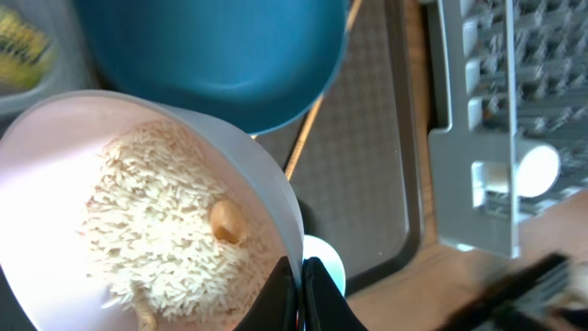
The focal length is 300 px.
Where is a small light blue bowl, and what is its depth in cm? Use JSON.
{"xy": [235, 60], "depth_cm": 27.0}
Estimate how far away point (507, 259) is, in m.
0.491
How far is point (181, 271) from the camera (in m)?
0.117
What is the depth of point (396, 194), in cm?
37.1
